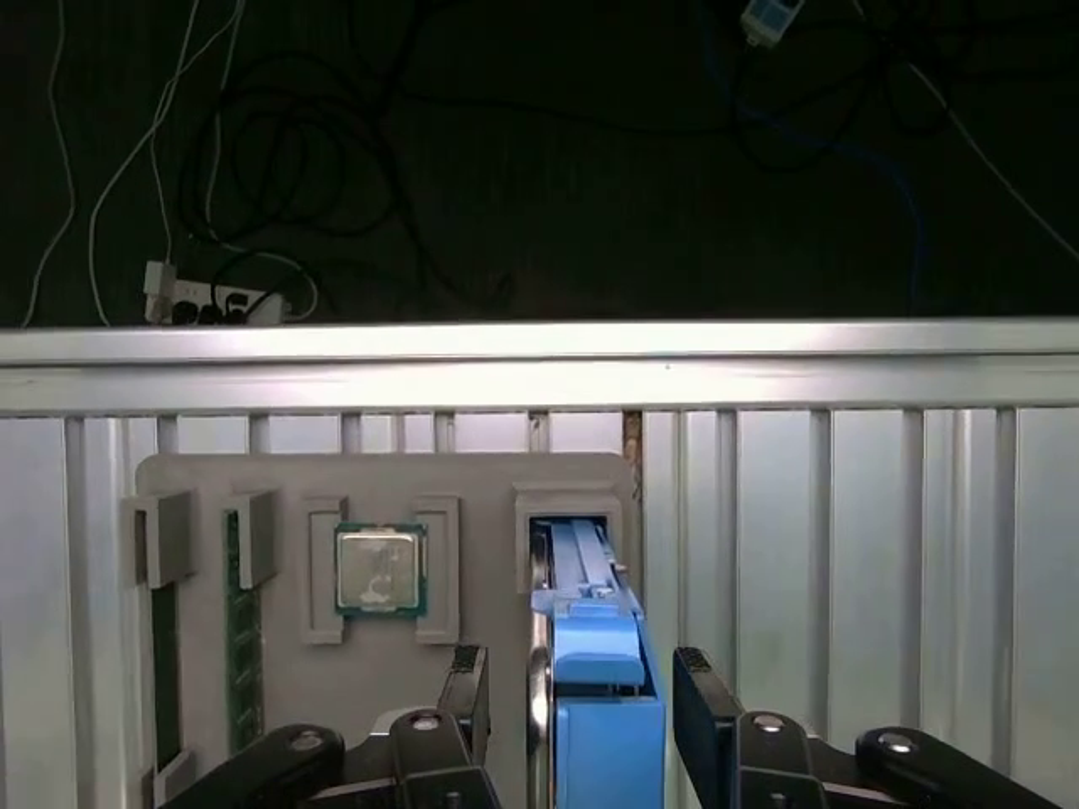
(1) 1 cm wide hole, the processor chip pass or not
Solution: No
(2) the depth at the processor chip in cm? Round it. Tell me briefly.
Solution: The distance from the camera to the processor chip is 26 cm.
